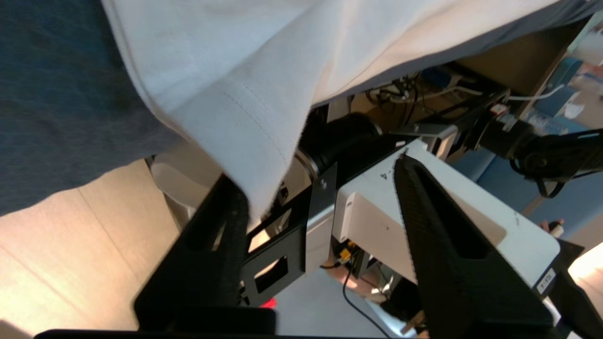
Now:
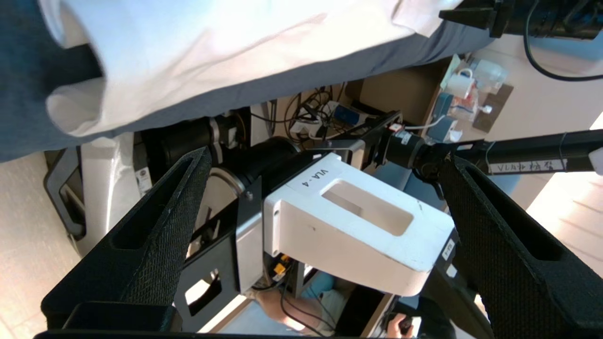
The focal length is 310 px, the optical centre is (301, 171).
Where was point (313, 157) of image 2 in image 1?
[396, 145]
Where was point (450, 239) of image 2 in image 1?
[551, 268]
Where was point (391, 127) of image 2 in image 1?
[492, 108]
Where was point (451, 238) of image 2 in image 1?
[551, 267]
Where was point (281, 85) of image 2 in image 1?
[373, 79]
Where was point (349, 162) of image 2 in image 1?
[436, 150]
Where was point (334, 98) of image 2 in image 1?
hidden
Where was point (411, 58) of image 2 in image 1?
[539, 25]
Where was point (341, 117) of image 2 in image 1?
[429, 78]
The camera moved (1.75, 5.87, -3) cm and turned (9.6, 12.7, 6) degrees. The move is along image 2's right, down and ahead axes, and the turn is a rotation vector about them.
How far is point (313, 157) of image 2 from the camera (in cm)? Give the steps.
In image 1: (396, 145)
Lens distortion: small
Without the rotation = (396, 145) rotated by (-9.6, -12.7, -6) degrees = (324, 191)
Shift in y = 191 − 157 = 34 px
Pixels from centre = 191 − 171 = 20 px
Depth = (focal length × move down − pixels from centre × move ahead) / shift = (310 × 5.87 − 20 × (-3)) / 34 = (1819.7 − (-60)) / 34 = 1879.7 / 34 = 55.3 cm
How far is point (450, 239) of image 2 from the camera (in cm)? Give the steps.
In image 1: (551, 268)
Lens distortion: small
Without the rotation = (551, 268) rotated by (-9.6, -12.7, -6) degrees = (474, 288)
Shift in y = 288 − 239 = 49 px
Pixels from centre = 288 − 171 = 117 px
Depth = (focal length × move down − pixels from centre × move ahead) / shift = (310 × 5.87 − 117 × (-3)) / 49 = (1819.7 − (-351)) / 49 = 2170.7 / 49 = 44.3 cm
